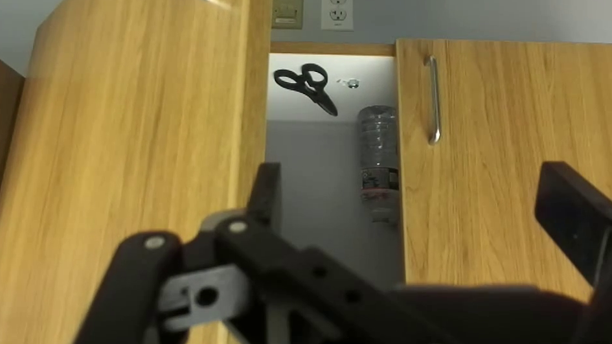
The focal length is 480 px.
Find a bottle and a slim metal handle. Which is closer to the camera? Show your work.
Bottle: pixel (377, 116), depth ~ 79.0 cm
Slim metal handle: pixel (429, 59), depth ~ 58.6 cm
Depths: 58.6 < 79.0
Answer: slim metal handle
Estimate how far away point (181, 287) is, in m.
0.108
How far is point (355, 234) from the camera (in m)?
0.801
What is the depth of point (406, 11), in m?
1.022
